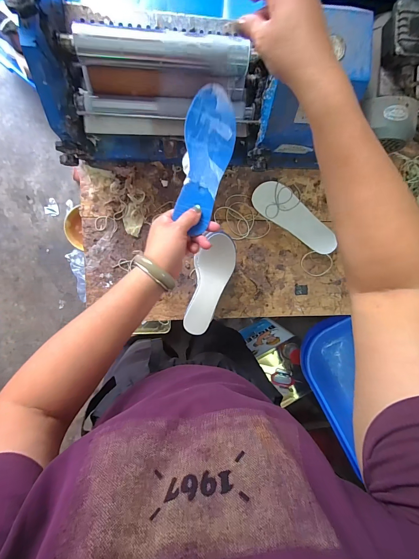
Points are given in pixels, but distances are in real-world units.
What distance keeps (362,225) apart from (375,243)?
2.2 centimetres

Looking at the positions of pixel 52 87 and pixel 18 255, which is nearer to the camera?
pixel 52 87

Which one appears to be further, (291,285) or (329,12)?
(291,285)

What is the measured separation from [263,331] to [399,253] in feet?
3.27

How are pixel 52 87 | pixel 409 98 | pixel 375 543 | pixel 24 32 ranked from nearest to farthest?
pixel 375 543, pixel 24 32, pixel 52 87, pixel 409 98

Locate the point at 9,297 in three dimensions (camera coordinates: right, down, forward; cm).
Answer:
(-91.8, 8.3, 129.0)

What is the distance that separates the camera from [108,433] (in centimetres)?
23.4

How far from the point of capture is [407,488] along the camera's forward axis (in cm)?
18.7

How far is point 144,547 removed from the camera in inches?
6.88

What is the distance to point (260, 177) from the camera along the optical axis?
0.66 meters

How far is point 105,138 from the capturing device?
0.54 metres

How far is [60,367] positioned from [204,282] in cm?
31.9

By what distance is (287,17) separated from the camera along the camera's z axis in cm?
25.6

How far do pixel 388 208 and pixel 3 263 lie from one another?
1.48 metres

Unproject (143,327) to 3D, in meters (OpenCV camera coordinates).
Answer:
(-0.233, 0.170, 0.996)

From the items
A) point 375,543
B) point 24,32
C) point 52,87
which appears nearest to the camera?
point 375,543

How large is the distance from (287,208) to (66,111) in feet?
1.56

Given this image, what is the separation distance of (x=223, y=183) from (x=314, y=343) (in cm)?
57.8

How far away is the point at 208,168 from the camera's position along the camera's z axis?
0.45 m

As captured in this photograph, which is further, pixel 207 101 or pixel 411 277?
pixel 207 101

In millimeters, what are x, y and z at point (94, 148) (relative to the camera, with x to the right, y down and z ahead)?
(-232, -264, 567)

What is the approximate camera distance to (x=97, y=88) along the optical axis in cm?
47.5

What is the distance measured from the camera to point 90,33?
0.40 metres
